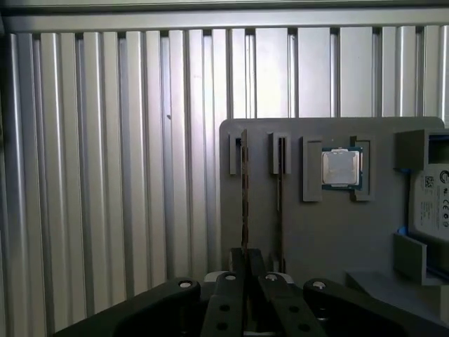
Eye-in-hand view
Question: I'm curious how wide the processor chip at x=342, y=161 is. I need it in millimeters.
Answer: That'd be about 33 mm.

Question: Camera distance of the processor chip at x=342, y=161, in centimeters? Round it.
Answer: I'd estimate 24 cm.

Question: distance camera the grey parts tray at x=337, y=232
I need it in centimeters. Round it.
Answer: Roughly 26 cm from the viewpoint.

